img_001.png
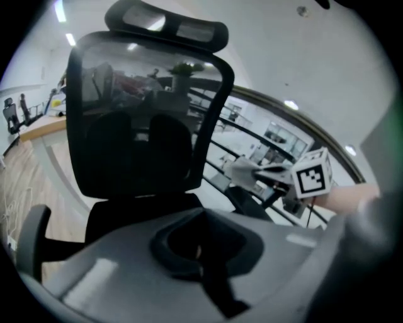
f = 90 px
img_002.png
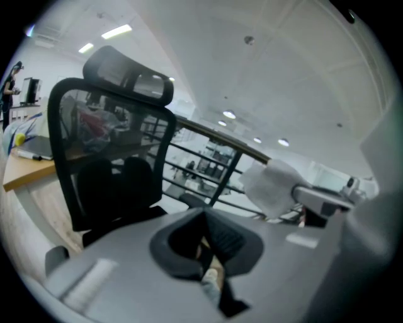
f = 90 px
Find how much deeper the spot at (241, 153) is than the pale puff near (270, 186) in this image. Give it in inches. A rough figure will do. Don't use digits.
Twenty-four inches.

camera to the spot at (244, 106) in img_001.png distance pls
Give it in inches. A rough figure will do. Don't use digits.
One hundred fifty-five inches.

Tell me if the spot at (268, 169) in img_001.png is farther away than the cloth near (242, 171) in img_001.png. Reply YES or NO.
NO.

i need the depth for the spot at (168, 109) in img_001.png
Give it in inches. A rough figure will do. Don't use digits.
Nine inches.

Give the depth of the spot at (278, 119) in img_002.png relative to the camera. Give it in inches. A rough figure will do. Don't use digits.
One hundred thirty-one inches.

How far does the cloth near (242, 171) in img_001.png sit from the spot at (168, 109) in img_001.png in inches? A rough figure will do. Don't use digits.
Eleven inches.

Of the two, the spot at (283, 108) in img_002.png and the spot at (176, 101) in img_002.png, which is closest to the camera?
The spot at (283, 108) in img_002.png.

